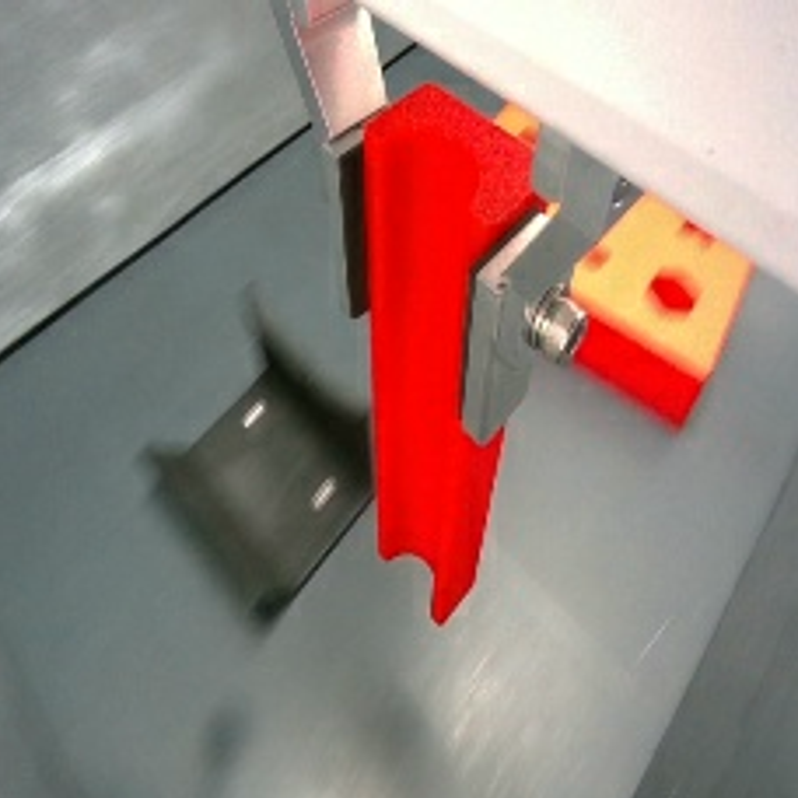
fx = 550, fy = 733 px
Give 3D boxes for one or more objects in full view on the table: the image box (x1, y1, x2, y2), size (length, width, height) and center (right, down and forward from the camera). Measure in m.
- black metal bracket: [150, 315, 371, 620], [0.117, 0.105, 0.049], [-0.092, 0.044, 0.364] m

